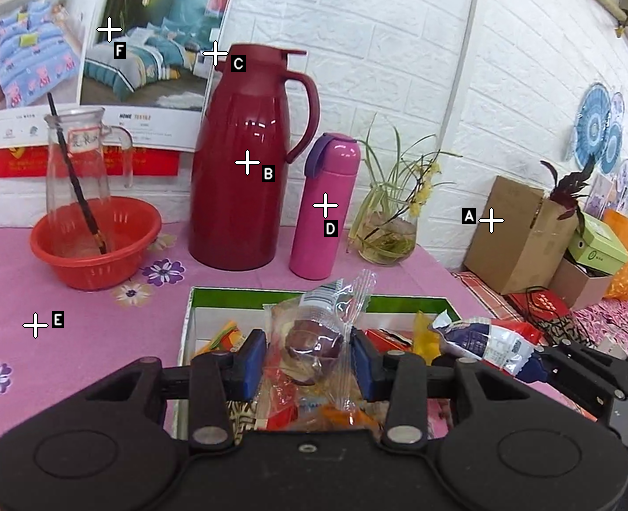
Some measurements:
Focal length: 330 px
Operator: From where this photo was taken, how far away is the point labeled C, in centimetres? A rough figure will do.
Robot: The point labeled C sits about 38 cm away.
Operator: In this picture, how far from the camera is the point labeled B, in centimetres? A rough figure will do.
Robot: Around 39 cm.
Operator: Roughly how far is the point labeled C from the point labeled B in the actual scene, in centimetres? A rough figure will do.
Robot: ~17 cm
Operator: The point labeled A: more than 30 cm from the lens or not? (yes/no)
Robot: yes
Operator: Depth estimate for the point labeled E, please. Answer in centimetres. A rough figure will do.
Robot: 26 cm or so.
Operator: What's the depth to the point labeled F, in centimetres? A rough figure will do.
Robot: Around 30 cm.
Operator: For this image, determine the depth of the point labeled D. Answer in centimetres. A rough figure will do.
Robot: I'd say 41 cm.
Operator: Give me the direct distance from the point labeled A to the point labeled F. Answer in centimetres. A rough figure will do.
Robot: About 85 cm, straight-line.
